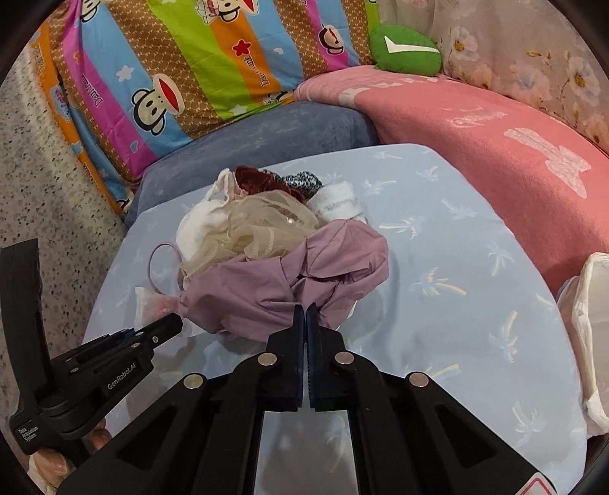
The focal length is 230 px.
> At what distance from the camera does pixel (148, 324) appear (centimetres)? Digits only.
15.5
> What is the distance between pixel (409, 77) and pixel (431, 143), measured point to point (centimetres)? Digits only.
53.9
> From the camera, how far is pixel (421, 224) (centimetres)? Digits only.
25.8
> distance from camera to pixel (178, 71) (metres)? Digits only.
0.526
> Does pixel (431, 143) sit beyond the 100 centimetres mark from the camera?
no
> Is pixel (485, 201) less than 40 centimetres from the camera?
yes
